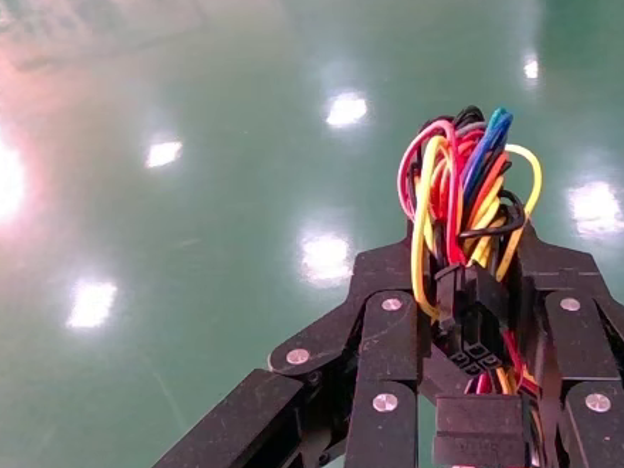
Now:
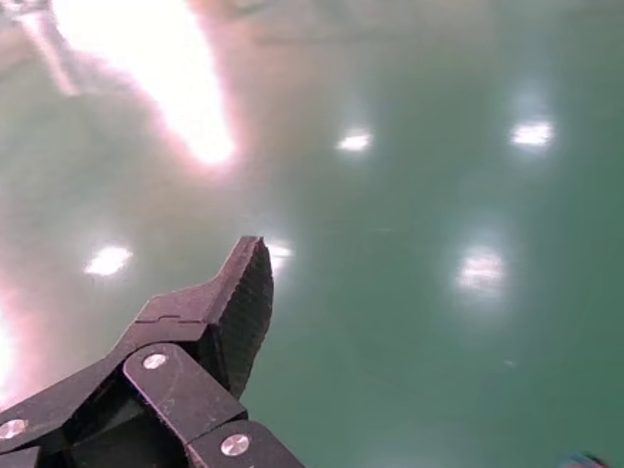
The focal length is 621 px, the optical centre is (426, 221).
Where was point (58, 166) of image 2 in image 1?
out of view
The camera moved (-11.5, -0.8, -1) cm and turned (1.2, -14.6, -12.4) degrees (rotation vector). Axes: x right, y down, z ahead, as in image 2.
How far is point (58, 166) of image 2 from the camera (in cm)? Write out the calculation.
In image 1: out of view, so can't triangulate
Estimated depth ≈ 249.5 cm
